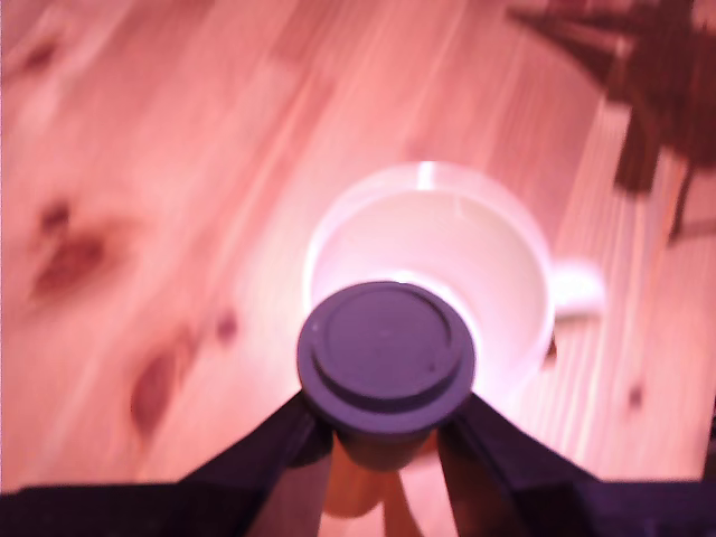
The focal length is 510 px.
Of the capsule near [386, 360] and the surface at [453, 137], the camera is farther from the surface at [453, 137].
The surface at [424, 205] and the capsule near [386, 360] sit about 11.0 centimetres from each other.
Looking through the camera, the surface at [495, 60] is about 29.5 centimetres away.
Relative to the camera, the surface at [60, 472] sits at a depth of 22.0 centimetres.
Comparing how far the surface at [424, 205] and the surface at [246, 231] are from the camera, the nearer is the surface at [424, 205].
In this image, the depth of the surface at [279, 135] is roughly 27.9 centimetres.
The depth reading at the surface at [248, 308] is 24.5 centimetres.
